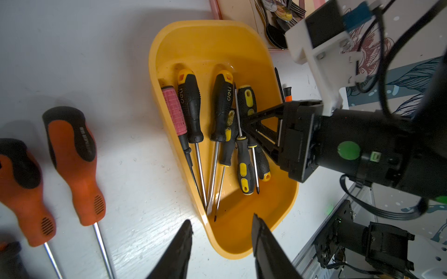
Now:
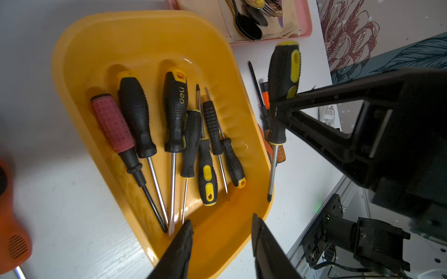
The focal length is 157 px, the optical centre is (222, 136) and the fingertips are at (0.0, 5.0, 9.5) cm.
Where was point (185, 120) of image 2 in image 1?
[228, 115]
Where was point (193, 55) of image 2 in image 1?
[236, 60]
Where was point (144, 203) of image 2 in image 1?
[192, 181]
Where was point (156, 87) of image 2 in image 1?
[209, 85]
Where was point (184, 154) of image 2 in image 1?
[224, 146]
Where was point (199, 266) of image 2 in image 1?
[233, 242]
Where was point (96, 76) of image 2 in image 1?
[163, 70]
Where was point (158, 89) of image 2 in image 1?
[211, 86]
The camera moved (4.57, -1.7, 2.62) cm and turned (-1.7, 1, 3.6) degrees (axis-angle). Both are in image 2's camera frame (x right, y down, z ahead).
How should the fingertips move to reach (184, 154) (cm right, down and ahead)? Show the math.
In image 1: (224, 146)
Lens distortion: small
With the camera's turn undone = (224, 146) rotated by (1.7, -1, -3.6) degrees = (222, 141)
Shift in x = 222 − 184 = 38 px
Pixels from centre = 222 − 222 = 0 px
Depth = (focal length × move right − pixels from centre × move ahead) ÷ shift = (157 × 4.57 − 0 × 2.62) ÷ 38 = (717.49 − 0) ÷ 38 = 717.49 ÷ 38 = 18.9 cm
Right of the camera ≈ -4.6 cm
Down from the camera ≈ 2.0 cm
Offset = (right, down, depth) − fingertips = (-4.6, 2.0, 18.9) − (0.0, 5.0, 9.5) = (-4.6, -3.0, 9.4) cm
If I closed now, would that point be between the fingertips? no
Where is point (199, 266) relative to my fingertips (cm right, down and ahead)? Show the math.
In image 1: (233, 242)
Lens distortion: small
With the camera's turn undone = (233, 242) rotated by (1.7, -1, -3.6) degrees = (236, 234)
Shift in x = 236 − 199 = 37 px
Pixels from centre = 236 − 222 = 14 px
Depth = (focal length × move right − pixels from centre × move ahead) ÷ shift = (157 × 4.57 − 14 × 2.62) ÷ 37 = (717.49 − 36.68) ÷ 37 = 680.81 ÷ 37 = 18.4 cm
Right of the camera ≈ -2.7 cm
Down from the camera ≈ 14.3 cm
Offset = (right, down, depth) − fingertips = (-2.7, 14.3, 18.4) − (0.0, 5.0, 9.5) = (-2.7, 9.3, 8.9) cm
If I closed now, would that point be between the fingertips? no
